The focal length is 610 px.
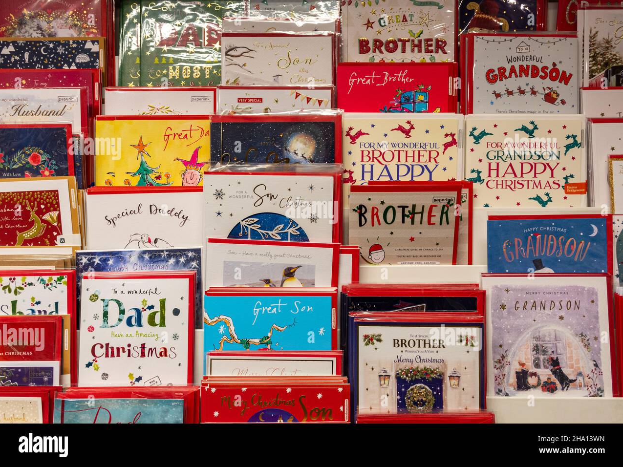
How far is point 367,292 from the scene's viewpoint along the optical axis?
7.13ft

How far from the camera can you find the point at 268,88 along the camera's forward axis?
2.57m

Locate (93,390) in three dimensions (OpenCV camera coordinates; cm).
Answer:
(-75, 54, 208)

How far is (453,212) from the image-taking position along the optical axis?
7.66 ft

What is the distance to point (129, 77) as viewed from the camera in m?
2.80

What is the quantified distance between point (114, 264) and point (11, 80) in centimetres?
99

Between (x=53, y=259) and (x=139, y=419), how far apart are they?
721mm

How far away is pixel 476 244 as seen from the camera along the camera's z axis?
2373 mm

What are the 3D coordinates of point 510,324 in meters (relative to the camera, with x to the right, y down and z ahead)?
(0.72, 0.33, 2.21)

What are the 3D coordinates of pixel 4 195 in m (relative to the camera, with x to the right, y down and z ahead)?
(-1.20, -0.15, 2.39)

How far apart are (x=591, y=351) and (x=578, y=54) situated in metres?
1.27

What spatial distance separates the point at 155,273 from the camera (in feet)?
7.45

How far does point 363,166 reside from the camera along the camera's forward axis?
8.12 feet

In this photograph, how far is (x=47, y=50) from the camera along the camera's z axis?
8.81 ft

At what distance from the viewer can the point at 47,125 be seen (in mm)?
2465

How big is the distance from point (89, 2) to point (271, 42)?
88 centimetres

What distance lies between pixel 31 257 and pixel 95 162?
476mm

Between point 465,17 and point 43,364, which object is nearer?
point 43,364

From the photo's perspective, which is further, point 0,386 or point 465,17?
point 465,17

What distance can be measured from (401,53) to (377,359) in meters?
1.39
